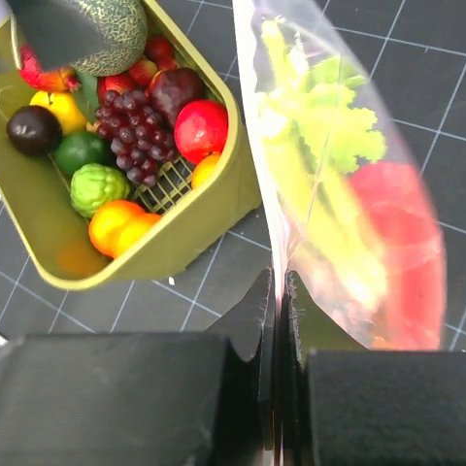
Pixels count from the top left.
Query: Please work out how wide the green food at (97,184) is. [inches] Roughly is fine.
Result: Close to 3 inches.
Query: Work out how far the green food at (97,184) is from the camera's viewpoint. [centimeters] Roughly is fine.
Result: Close to 49 centimeters.
